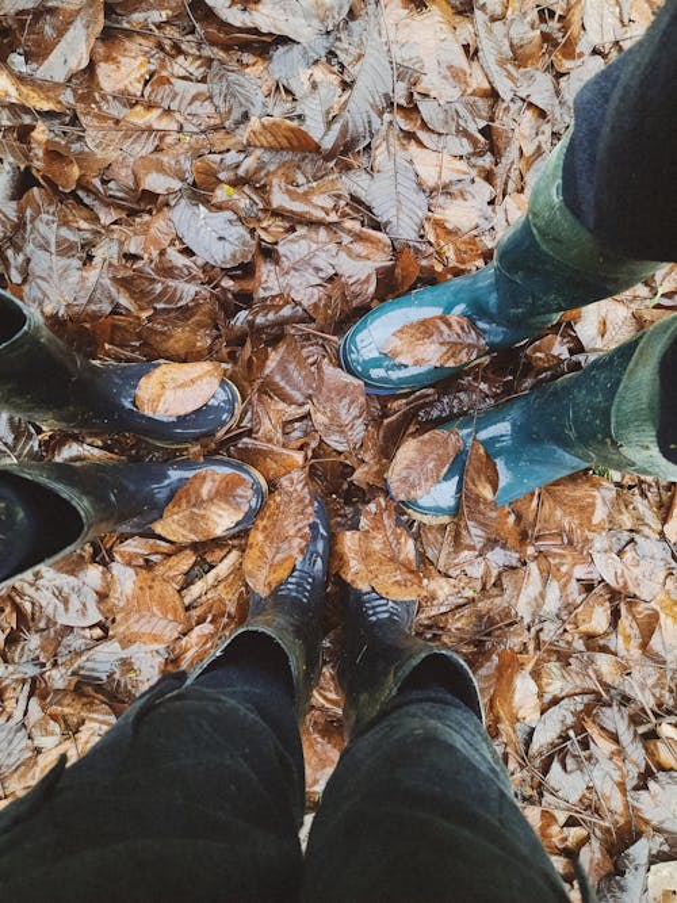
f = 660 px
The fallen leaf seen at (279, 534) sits 29.8 inches from the camera.
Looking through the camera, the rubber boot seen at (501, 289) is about 26.5 inches away.
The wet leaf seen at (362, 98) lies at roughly 30.9 inches from the camera.
